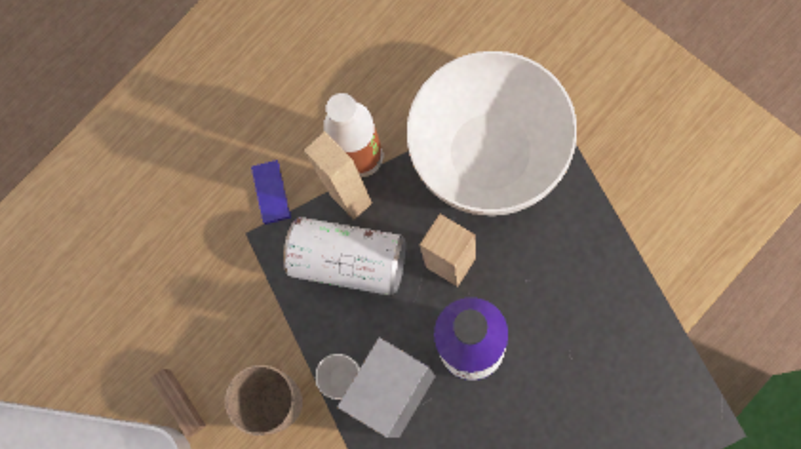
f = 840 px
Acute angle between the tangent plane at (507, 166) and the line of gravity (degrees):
90°
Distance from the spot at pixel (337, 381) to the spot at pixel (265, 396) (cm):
8.1 centimeters
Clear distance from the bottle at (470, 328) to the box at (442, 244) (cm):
3.5 centimeters
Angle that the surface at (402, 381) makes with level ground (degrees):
1°
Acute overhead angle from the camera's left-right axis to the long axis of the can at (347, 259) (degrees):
12°
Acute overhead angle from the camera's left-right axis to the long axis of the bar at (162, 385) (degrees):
55°
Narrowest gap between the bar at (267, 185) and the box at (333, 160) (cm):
5.0 centimeters
